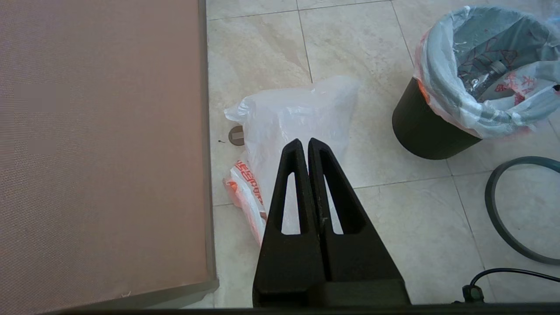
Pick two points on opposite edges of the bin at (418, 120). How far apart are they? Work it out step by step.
Actual size ≈ 18.6 cm
Edge pixels: (398, 102), (455, 155)
Size in pixels = sqrt((455 - 398)^2 + (155 - 102)^2) = 78 px
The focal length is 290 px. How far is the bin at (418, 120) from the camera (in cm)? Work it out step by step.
Distance from the camera = focal length * actual size / size in pixels = 290 * 18.6 / 78 = 69.2 cm
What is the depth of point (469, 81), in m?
0.649
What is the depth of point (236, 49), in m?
0.887
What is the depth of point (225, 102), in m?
0.810
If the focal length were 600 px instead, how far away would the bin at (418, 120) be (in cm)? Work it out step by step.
Distance from the camera = focal length * actual size / size in pixels = 600 * 18.6 / 78 = 143.1 cm
